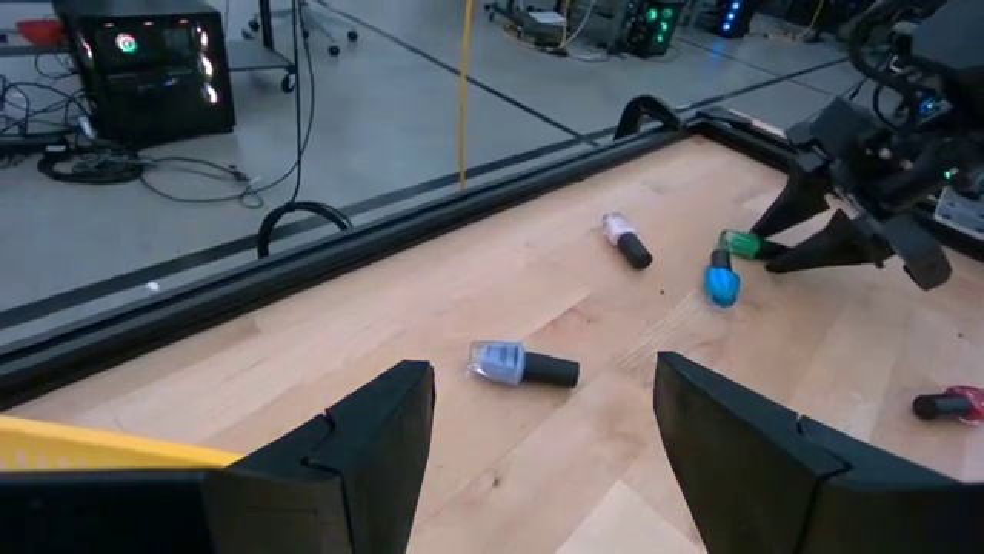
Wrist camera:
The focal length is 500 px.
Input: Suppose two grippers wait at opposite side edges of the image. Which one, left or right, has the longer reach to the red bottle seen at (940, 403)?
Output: Left
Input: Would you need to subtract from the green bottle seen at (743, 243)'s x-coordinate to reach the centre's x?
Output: Yes
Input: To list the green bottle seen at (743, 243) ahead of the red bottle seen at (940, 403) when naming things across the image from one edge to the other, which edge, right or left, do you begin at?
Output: Left
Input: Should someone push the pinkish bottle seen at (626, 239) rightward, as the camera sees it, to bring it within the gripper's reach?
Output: No
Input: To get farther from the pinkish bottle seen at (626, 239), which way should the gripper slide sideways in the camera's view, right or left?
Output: Left
